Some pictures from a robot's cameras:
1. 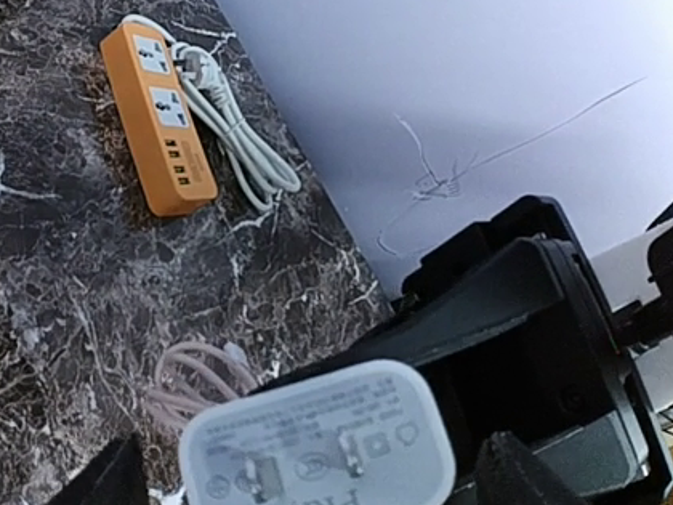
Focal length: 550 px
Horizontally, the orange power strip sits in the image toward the left.
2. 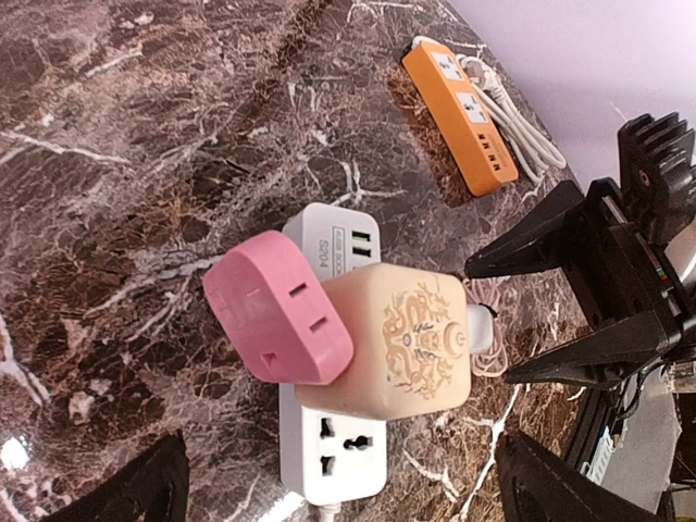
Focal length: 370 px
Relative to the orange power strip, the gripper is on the left.
